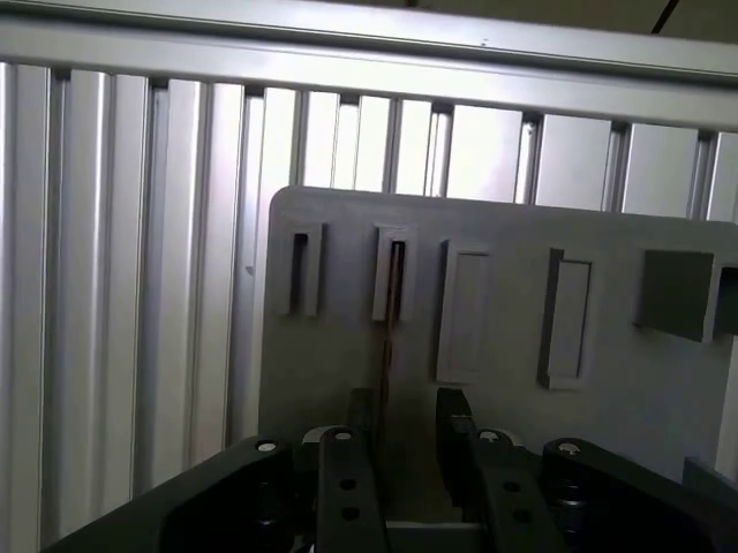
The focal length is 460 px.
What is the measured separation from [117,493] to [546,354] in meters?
0.198

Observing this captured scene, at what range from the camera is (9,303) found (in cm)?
19.3

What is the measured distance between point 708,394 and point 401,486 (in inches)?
5.61

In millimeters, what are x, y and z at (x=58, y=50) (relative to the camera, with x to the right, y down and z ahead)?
(-128, -95, 185)

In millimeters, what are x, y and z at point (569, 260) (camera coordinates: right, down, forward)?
(81, -8, 184)

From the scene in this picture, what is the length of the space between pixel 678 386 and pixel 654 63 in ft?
0.462

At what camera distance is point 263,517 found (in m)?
0.102

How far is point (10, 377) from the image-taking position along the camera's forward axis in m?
0.196

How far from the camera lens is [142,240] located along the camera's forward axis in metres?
0.193

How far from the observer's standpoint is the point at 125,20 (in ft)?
0.611

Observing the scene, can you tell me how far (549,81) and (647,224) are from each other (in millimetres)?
74

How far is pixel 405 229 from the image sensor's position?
17.0 centimetres

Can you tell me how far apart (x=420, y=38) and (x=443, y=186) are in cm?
6.2

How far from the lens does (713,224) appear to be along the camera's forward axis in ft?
0.639

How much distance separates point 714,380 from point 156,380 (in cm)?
24.7

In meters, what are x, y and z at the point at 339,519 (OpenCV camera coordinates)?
(-0.005, 0.041, 0.078)

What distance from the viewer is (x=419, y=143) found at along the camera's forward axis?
193 millimetres

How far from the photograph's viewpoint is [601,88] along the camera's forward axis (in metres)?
0.195
